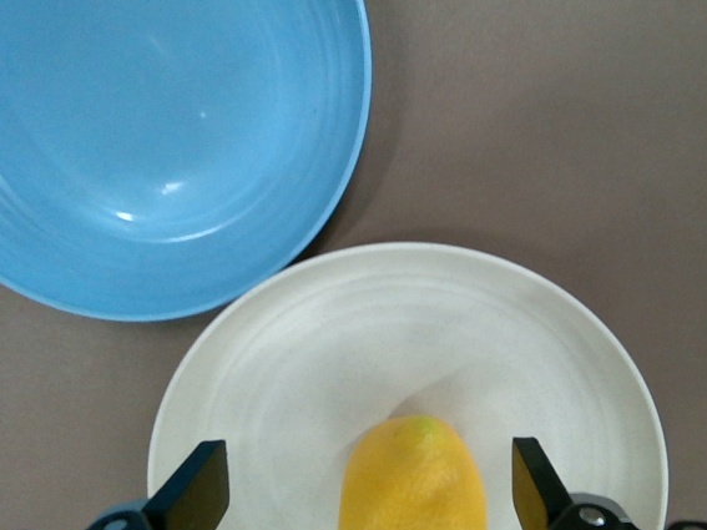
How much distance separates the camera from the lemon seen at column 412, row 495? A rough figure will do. Somewhere near 18 cm.
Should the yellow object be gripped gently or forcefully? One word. Gently
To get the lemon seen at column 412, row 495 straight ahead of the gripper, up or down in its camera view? Down, in the image.
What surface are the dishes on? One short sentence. They are on a plain, brownish-grey surface.
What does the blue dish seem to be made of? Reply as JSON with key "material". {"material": "plastic"}
